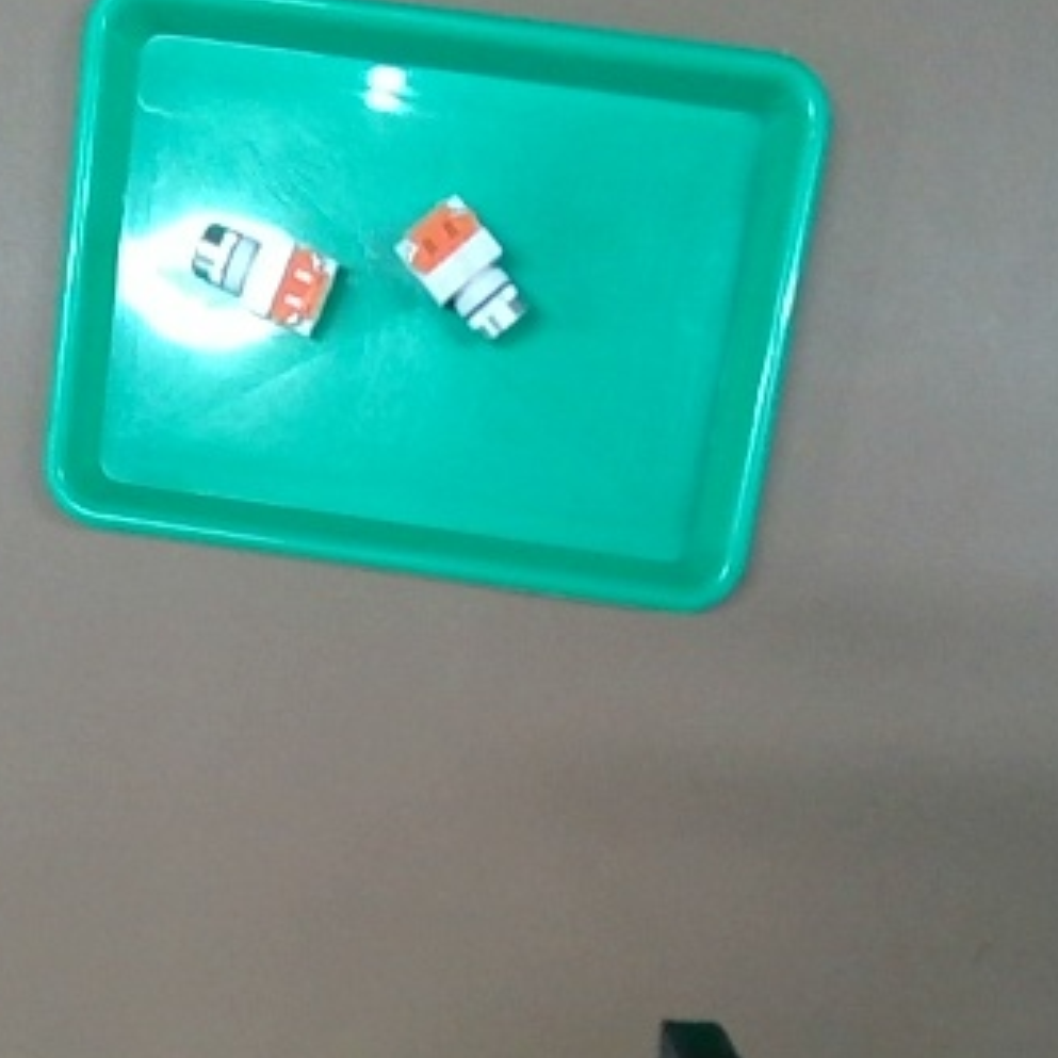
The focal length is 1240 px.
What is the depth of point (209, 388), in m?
0.607
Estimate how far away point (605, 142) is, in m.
0.577
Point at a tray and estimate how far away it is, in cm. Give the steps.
Pixel: (618, 356)
Opposite edges: (64, 242), (786, 341)
Apparent size = √((786 - 64)² + (341 - 242)²) = 729 px
Actual size ≈ 33.7 cm
Depth = focal length × actual size / apparent size = 1240 × 33.7 / 729 = 57.3 cm
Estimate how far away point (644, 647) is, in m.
0.619
